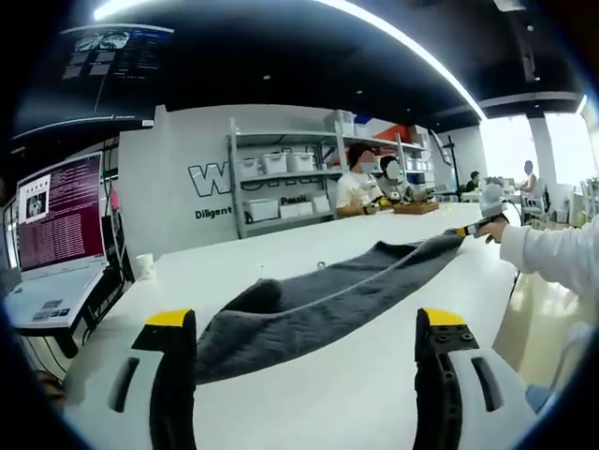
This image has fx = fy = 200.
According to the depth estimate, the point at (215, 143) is 253 centimeters from the camera.
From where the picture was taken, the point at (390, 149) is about 380 centimeters away.
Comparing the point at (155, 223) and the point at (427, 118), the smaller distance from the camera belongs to the point at (155, 223).
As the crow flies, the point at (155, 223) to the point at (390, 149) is 454 centimeters.
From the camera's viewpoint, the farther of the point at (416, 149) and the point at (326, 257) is the point at (416, 149).
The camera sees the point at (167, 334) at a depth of 7 centimeters.
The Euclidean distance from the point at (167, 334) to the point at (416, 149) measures 498 centimeters.
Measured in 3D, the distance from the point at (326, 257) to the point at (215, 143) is 266 centimeters.
